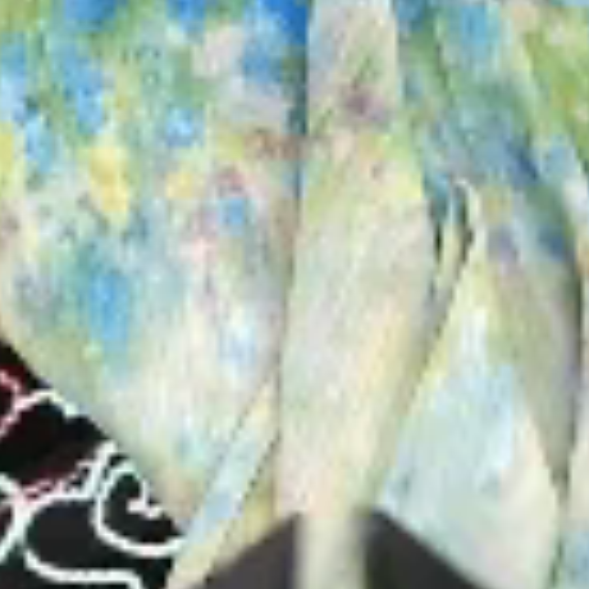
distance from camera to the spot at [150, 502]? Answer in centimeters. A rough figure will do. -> ~41cm
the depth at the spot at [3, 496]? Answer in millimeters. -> ~406mm
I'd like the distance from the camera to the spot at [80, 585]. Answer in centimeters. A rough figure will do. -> ~40cm
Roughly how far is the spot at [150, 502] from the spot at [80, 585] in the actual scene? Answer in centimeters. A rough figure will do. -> ~3cm
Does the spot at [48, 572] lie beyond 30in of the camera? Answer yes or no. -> no
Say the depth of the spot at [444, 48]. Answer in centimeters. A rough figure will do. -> ~40cm
